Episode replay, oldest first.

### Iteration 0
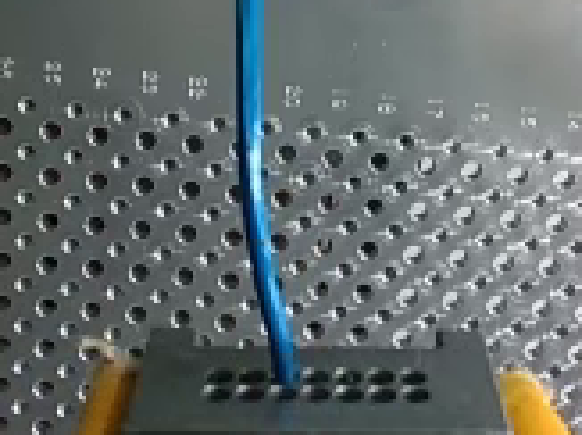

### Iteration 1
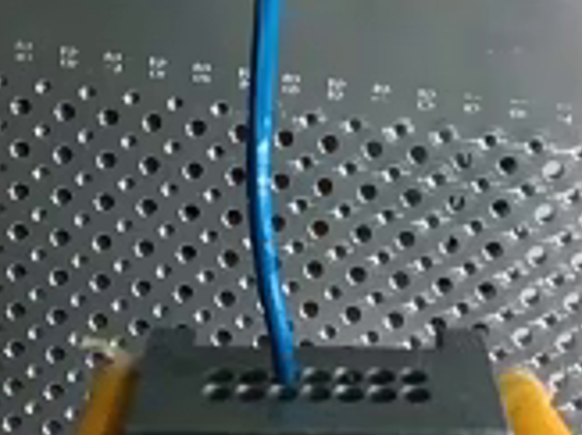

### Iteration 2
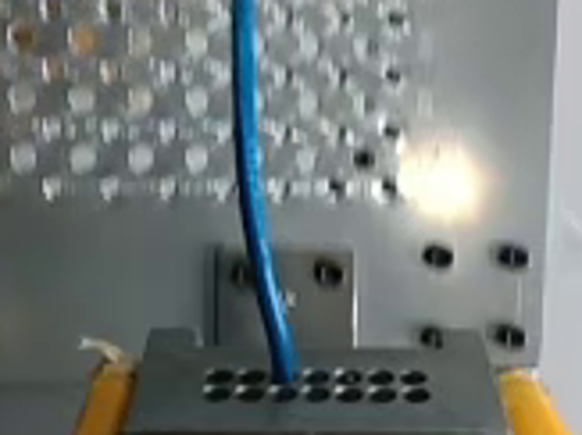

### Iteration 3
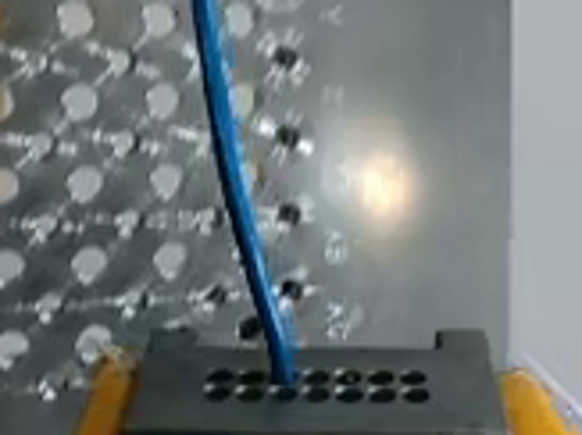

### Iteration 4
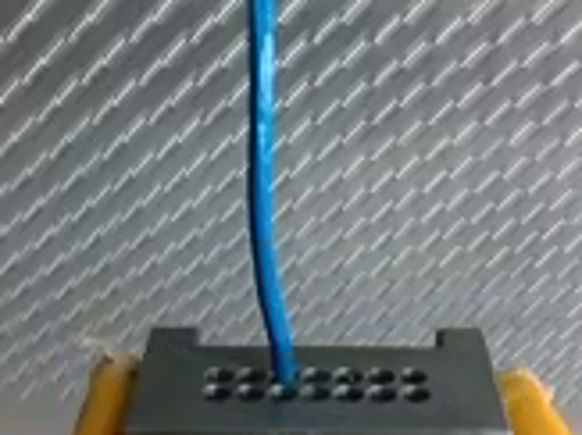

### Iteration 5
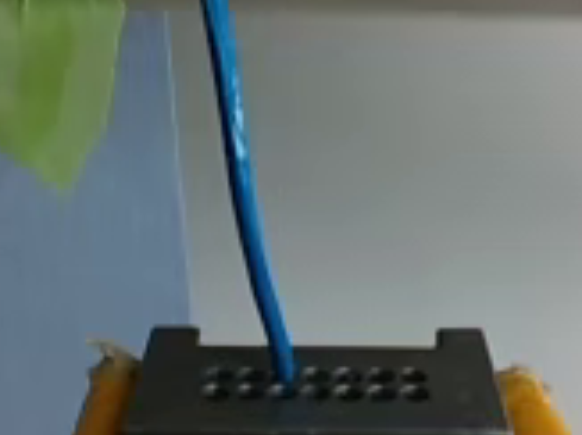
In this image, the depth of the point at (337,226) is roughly 85.1cm.
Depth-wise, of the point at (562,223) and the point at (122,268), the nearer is the point at (122,268).
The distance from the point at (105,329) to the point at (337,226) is 22.1cm.
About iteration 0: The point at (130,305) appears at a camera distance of 47.6cm.
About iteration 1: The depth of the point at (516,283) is 48.8cm.
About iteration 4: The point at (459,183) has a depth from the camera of 41.0cm.
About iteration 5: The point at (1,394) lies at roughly 72.5cm from the camera.
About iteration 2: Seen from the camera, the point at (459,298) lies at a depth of 40.0cm.
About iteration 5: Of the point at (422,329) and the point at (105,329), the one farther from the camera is the point at (422,329).
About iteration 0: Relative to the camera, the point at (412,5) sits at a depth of 43.8cm.
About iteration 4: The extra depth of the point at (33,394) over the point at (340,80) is 19.6cm.
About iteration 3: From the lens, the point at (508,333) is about 29.2cm away.
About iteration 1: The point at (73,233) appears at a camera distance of 50.1cm.
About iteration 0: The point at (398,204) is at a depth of 46.2cm.
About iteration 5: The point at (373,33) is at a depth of 86.2cm.
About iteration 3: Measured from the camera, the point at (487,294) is 28.9cm away.
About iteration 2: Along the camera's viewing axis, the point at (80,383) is 38.2cm out.
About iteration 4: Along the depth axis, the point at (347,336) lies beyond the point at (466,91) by 13.7cm.
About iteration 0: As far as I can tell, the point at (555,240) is 46.7cm from the camera.
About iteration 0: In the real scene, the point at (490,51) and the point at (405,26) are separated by 3.7cm, point to point.
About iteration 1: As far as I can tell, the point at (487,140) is 47.5cm from the camera.
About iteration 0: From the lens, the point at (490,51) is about 44.3cm away.
